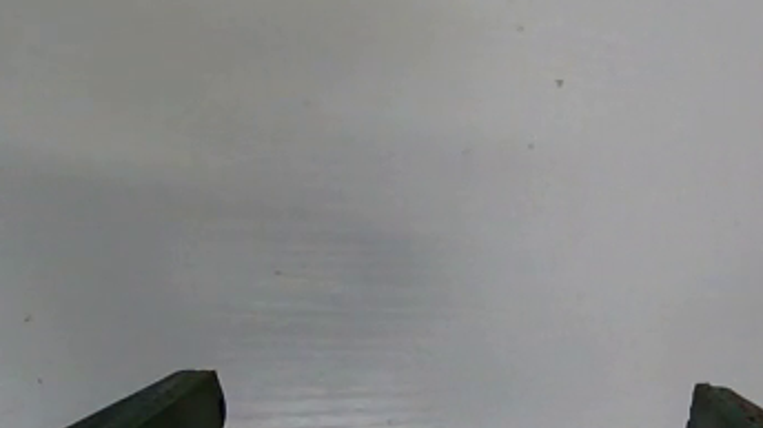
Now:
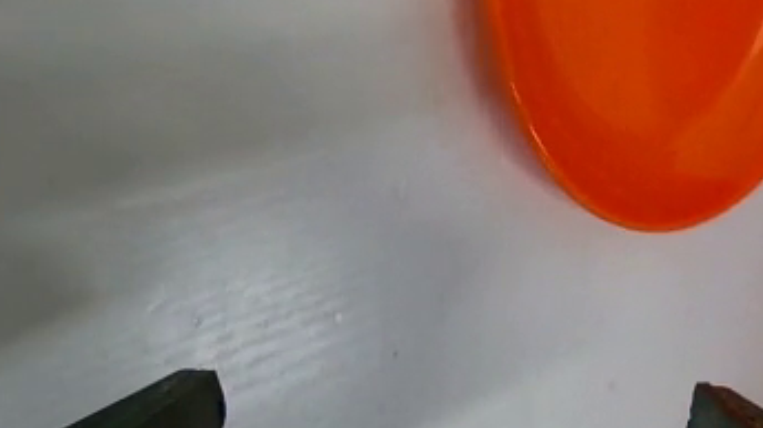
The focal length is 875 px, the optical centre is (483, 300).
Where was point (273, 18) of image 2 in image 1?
[749, 5]
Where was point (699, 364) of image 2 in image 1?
out of view
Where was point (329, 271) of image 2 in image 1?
[728, 153]
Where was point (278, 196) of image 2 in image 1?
[722, 98]
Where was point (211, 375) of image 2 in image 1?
on the gripper
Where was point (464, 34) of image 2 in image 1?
out of view
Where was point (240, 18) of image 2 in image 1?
out of view
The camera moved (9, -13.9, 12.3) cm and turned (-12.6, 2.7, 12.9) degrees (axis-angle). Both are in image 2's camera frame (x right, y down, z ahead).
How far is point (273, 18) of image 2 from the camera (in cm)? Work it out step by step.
Same point in image 1: (749, 5)
Lens distortion: small
With the camera's turn undone = (749, 5) rotated by (12.6, -2.7, -12.9) degrees = (630, -279)
Disparity in x = 630 - 273 = 357 px
Pixels from centre = 630 - 483 = 147 px
Depth = (focal length * move right - pixels from centre * move ahead) / disparity = (875 * 9 - 147 * 12.3) / 357 = (7875 - 1808.1) / 357 = 6066.9 / 357 = 17.0 cm
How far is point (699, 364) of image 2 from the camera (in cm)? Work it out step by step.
Same point in image 1: out of view, so can't triangulate
Depth ~ 30.3 cm
